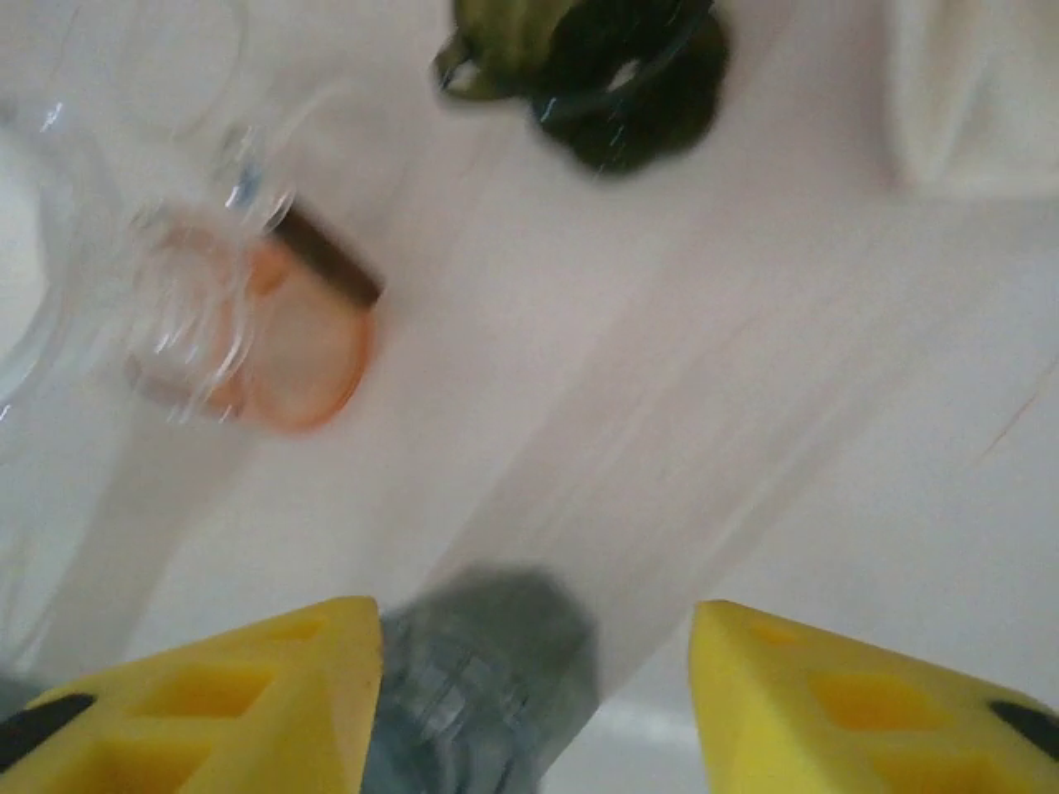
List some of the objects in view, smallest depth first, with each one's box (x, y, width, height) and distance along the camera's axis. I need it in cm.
white cloth: [889, 0, 170, 197]; 24.1 cm
clear glass jar: [0, 98, 374, 355]; 26.8 cm
clear glass cup: [113, 0, 319, 233]; 39.6 cm

